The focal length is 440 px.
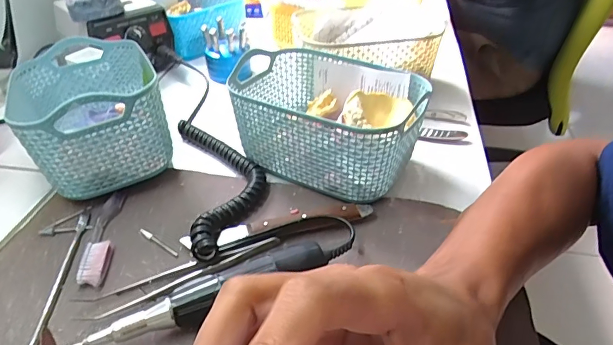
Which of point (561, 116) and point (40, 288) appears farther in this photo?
point (561, 116)

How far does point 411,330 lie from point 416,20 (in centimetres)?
71.4

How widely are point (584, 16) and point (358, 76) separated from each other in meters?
0.82

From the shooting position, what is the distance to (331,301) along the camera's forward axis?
14.1cm

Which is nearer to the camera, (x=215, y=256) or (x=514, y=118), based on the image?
(x=215, y=256)

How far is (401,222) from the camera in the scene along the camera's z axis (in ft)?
1.21

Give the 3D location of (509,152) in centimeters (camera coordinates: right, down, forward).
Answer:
(74.9, -7.5, 160.4)

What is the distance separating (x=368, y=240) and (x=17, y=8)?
0.59 metres

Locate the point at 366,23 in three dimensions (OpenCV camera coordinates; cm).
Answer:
(7.6, -18.9, 55.2)

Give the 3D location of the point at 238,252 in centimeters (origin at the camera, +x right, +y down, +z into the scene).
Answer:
(-5.1, 6.0, 32.7)

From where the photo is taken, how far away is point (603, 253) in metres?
0.34

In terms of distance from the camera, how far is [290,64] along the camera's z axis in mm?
452

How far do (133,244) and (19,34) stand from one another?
1.535 feet

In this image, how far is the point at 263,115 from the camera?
365 mm

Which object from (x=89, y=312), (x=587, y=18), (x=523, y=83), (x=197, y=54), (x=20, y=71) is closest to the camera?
(x=89, y=312)

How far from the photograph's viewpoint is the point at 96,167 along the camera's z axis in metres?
0.35

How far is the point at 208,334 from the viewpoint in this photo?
0.15 metres

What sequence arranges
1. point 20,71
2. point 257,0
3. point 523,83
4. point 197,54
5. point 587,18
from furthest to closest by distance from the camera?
1. point 523,83
2. point 587,18
3. point 257,0
4. point 197,54
5. point 20,71

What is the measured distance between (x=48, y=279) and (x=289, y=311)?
0.26 meters

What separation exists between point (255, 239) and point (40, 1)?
1.732 feet

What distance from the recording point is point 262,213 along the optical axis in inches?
14.72

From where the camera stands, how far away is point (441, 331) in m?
0.18

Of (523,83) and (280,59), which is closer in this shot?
(280,59)
